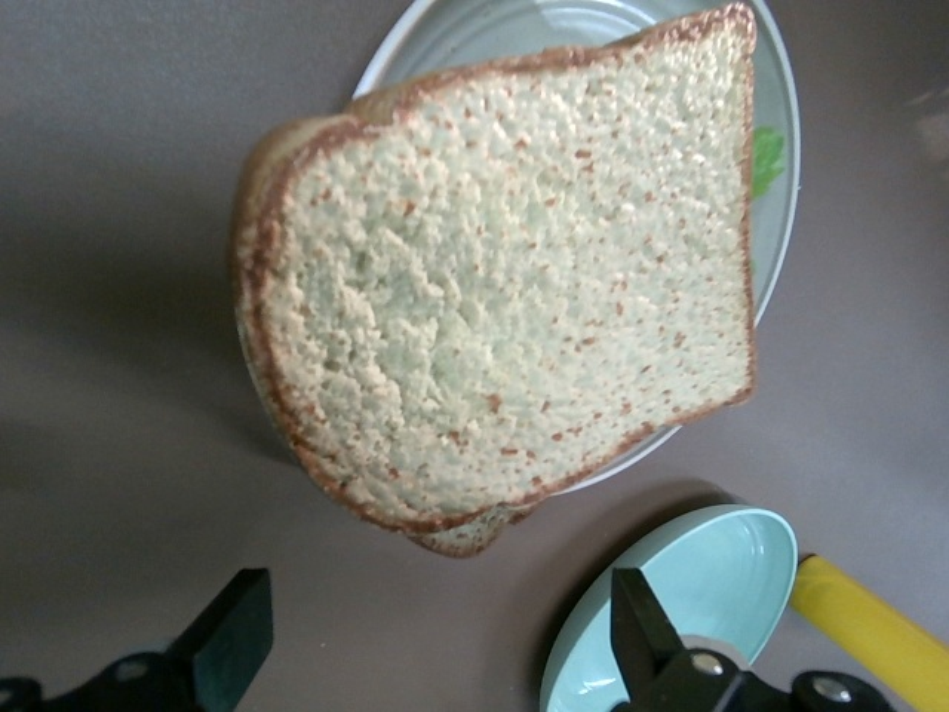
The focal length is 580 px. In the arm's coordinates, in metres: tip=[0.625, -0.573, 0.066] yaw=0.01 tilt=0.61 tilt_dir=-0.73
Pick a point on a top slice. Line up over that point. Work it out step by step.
Top slice: pixel (504, 282)
Spot straight below the gripper: (418, 537)
Gap right in the picture ≈ 0.021 m
Gap up in the picture ≈ 0.086 m
Picture right, in the arm's axes = (cos(yaw), sin(yaw)) = (cos(0.01), sin(0.01)) = (1.000, 0.010)
Picture up, in the arm's axes = (-sin(yaw), cos(yaw)) = (-0.010, 1.000)
Move = gap right × picture right + gap up × picture up = 0.021 × (1.000, 0.010) + 0.086 × (-0.010, 1.000) = (0.020, 0.086) m
New position = tip + move = (0.625, -0.573) + (0.020, 0.086) = (0.645, -0.487) m
Length of the move = √(0.020² + 0.086²) = 0.088 m
Already lined up (within 0.02 m)? 0.088 ≥ 0.02, so no
